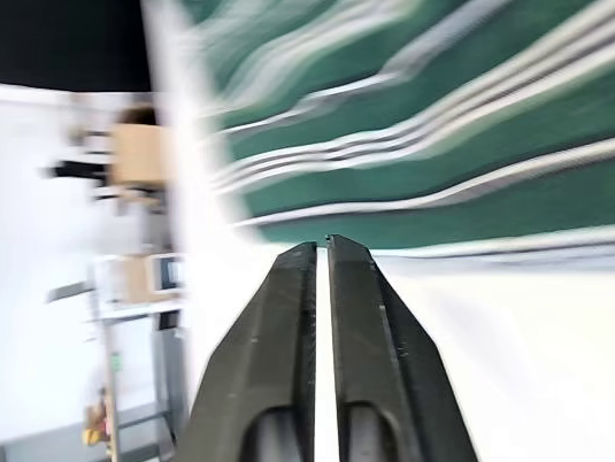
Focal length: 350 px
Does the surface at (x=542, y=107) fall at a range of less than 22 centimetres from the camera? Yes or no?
Yes
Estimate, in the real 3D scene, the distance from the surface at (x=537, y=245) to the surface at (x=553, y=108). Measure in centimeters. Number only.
4.0
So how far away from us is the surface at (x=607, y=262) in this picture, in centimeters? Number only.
9.7
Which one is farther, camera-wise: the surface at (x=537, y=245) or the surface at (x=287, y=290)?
surface at (x=537, y=245)
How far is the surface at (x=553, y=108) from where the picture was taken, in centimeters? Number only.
10.1
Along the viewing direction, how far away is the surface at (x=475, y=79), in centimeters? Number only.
11.3
